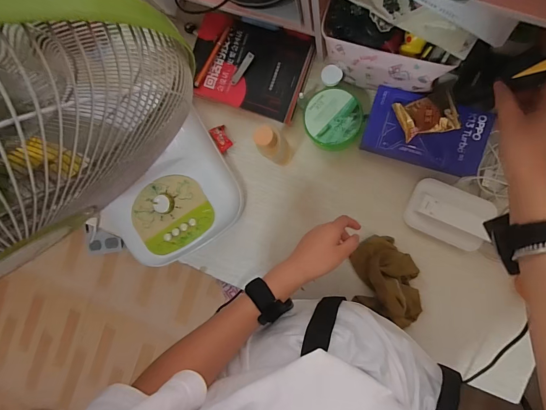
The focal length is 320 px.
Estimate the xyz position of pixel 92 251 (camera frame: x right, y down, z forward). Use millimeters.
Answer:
(-817, 211, 1524)

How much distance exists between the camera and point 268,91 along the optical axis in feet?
1.880

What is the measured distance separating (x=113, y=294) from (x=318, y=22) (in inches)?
58.06

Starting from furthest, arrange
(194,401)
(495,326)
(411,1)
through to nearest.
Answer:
(495,326), (411,1), (194,401)

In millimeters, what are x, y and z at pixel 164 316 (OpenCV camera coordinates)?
(-470, 486, 1444)

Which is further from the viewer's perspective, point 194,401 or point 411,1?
point 411,1

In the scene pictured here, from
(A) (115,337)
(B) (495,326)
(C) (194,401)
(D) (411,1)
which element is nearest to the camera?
(C) (194,401)

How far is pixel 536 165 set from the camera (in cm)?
32.5

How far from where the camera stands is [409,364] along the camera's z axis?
408mm

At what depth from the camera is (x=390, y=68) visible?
45.8 centimetres

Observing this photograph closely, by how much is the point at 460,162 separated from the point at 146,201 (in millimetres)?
534

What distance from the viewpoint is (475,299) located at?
55.2 centimetres

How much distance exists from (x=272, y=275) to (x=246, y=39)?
1.384ft

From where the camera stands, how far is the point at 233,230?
0.626 meters

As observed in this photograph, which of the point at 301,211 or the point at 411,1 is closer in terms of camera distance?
the point at 411,1

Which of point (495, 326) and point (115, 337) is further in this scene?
point (115, 337)

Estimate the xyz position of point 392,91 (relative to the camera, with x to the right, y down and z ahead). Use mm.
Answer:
(190, -181, 506)

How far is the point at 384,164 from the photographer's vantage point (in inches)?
21.89

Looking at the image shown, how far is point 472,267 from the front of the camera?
0.550m

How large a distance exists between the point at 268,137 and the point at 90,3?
28.4cm

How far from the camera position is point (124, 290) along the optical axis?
151.1 centimetres

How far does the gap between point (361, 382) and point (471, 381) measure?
353 mm

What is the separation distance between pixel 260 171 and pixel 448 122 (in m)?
0.326
